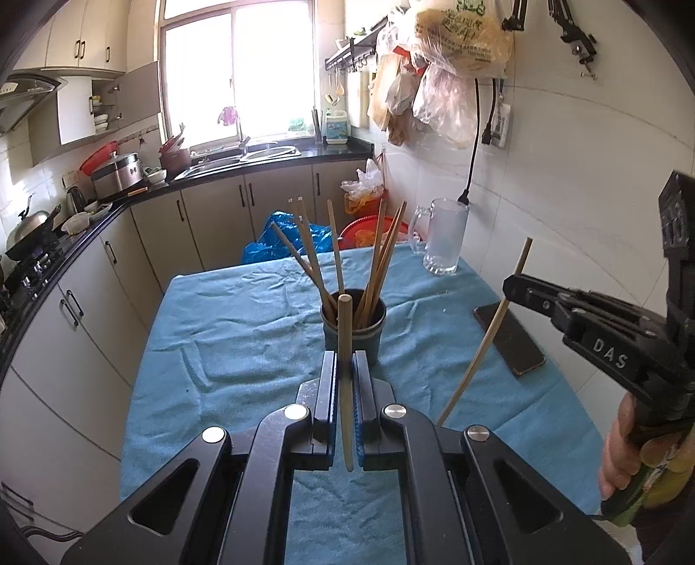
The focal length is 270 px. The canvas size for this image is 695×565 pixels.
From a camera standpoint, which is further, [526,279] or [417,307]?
[417,307]

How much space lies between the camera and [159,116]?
123.2 centimetres

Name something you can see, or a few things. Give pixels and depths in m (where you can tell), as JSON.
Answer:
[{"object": "dark phone", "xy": [511, 341], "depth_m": 0.396}, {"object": "glass mug", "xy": [442, 236]}, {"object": "dark cup", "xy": [353, 323]}, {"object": "desk", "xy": [225, 330], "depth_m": 0.434}]

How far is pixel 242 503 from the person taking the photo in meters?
0.04

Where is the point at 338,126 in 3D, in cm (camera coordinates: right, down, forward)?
(-4.8, -110.0, 155.9)

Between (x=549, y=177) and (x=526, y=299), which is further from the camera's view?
(x=549, y=177)

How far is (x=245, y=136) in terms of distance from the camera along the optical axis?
153.3cm

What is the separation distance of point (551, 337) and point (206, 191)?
1573 millimetres

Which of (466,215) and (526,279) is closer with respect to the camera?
(526,279)

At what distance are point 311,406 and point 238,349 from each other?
36.4 centimetres

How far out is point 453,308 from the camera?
477 mm

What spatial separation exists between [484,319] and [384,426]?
441mm

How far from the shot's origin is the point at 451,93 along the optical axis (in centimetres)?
54.3

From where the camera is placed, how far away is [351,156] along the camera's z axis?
1330 mm

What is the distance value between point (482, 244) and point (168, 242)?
1.58 meters

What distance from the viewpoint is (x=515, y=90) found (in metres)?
0.39

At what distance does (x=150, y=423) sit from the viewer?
10.83 inches

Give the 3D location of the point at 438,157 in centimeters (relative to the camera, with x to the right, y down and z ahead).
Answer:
(32.1, -45.2, 79.6)
